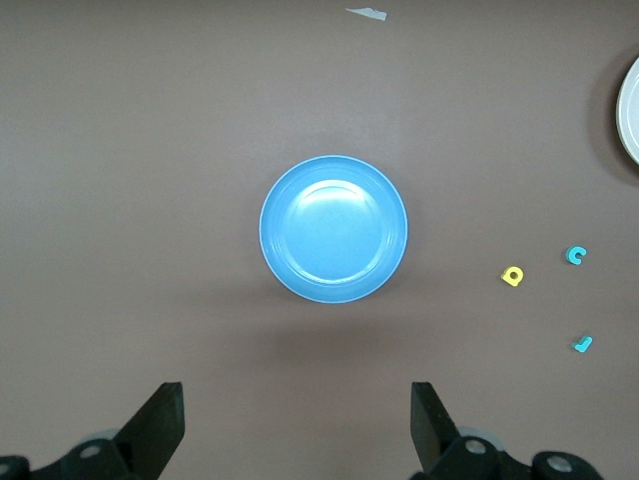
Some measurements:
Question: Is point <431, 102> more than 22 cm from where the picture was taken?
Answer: Yes.

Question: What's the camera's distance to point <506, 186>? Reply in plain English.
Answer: 53.2 cm, roughly.

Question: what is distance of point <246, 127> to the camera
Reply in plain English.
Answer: Depth: 52.6 cm.

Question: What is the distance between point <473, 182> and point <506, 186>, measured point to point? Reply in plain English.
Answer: Around 4.6 cm.

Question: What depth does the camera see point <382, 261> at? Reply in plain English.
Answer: 53.0 cm, roughly.

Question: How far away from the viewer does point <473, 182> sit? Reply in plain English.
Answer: About 53.1 cm.

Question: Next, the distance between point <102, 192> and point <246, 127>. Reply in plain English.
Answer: The distance is about 22.2 cm.

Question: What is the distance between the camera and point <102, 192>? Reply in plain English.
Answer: 53.7 cm or so.

